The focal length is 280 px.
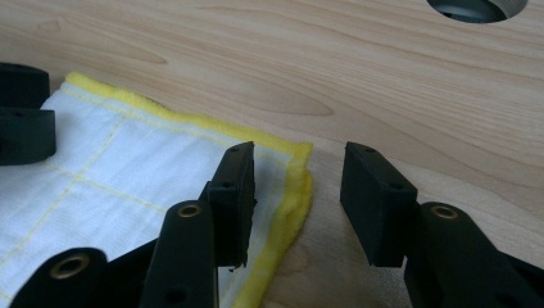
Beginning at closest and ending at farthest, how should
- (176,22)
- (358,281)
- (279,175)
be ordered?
(358,281) < (279,175) < (176,22)

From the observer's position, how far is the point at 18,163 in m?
0.121

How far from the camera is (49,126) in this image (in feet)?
0.399

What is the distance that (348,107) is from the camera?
0.127m

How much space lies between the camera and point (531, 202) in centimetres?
9.9

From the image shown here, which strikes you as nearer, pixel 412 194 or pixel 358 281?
pixel 412 194

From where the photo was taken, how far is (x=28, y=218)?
0.118 metres

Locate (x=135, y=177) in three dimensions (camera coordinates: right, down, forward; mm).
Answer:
(-59, 10, 122)

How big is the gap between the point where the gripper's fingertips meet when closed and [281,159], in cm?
1.0

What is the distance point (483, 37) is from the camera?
13.5cm

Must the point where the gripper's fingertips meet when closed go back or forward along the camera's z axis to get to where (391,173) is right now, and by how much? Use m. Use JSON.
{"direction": "back", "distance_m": 0.038}

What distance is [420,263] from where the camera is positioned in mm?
64

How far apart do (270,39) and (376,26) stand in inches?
2.26

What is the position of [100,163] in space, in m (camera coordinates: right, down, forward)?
(-0.078, 0.004, 0.127)

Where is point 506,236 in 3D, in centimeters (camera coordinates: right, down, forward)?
(8.1, 2.8, 9.6)

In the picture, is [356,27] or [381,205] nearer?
[381,205]

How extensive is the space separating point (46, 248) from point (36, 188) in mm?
36

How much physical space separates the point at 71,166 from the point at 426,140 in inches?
6.23

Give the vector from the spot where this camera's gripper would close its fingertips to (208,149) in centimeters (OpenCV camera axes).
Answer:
(-3.7, -1.1, 1.1)

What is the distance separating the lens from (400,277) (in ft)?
0.308

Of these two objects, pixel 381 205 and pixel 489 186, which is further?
pixel 489 186

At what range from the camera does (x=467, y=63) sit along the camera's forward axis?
0.130 metres

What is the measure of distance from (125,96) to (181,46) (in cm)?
4.4

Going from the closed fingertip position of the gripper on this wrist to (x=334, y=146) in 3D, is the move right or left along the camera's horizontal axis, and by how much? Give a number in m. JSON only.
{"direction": "right", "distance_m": 0.018}

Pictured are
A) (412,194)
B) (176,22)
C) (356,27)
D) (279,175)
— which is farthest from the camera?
(176,22)

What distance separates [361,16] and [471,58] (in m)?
0.059

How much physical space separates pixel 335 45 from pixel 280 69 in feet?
0.105
